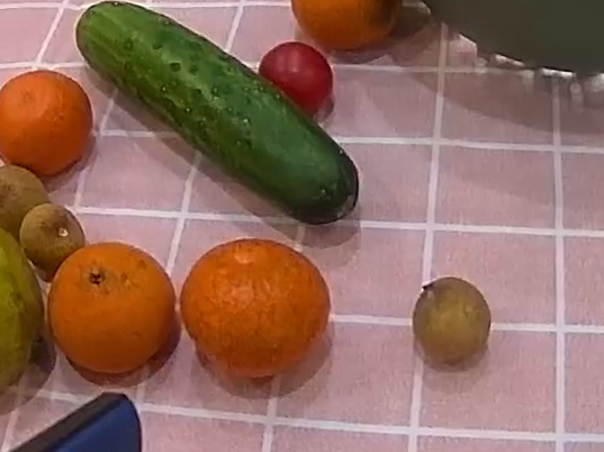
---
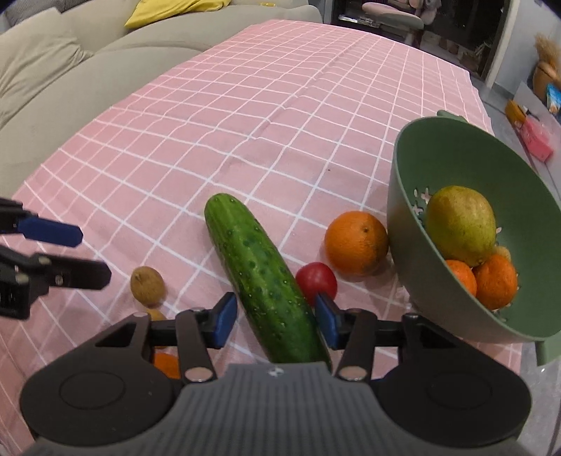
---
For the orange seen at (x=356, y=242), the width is 2in.
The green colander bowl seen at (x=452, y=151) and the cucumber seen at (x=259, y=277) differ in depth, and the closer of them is the cucumber.
